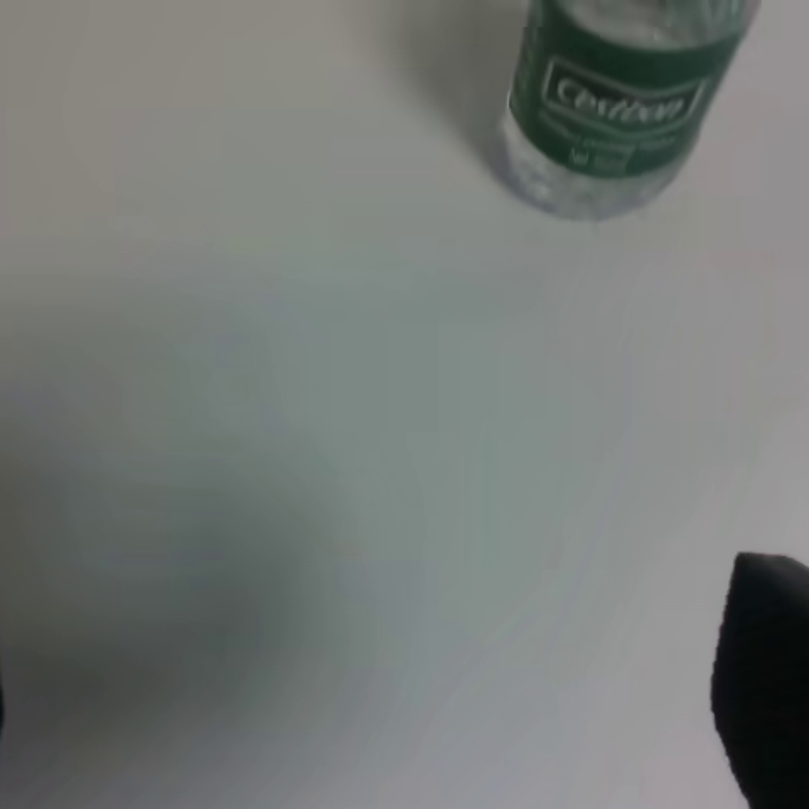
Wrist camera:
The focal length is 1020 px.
Determine if the end effector, advanced 10 inches along its pointing direction, would still be short of the bottle. Yes or no? -> no
What planar nudge makes the fingers point straight at the bottle? Round it. -> right: 3 inches; up: 2 inches
